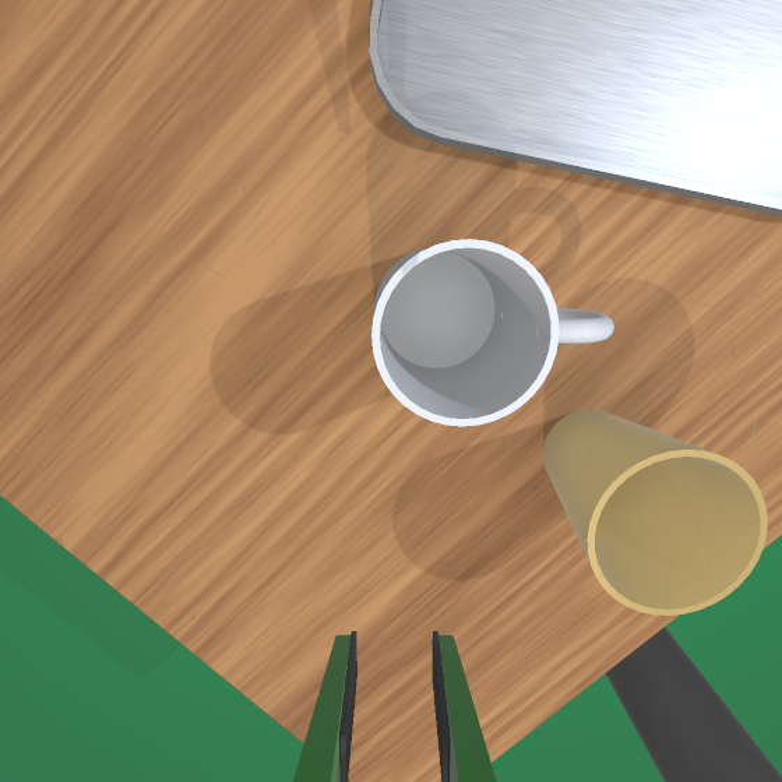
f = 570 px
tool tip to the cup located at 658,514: 223 millimetres
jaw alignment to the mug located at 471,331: right by 43 millimetres and up by 42 millimetres
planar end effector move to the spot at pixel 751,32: right by 179 millimetres and up by 191 millimetres
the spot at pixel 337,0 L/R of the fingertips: left
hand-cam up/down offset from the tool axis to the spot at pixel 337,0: up by 205 millimetres
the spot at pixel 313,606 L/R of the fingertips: left
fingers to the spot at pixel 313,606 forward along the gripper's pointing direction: 212 millimetres
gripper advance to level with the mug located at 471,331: 211 millimetres
